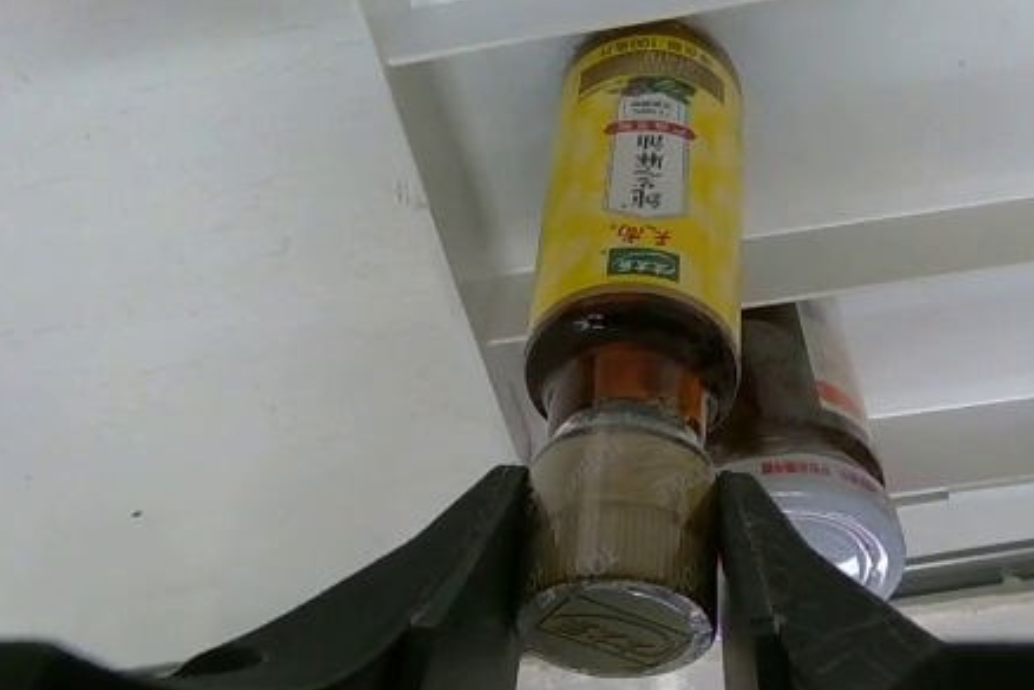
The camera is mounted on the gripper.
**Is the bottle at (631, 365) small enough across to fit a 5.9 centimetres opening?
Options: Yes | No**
Yes

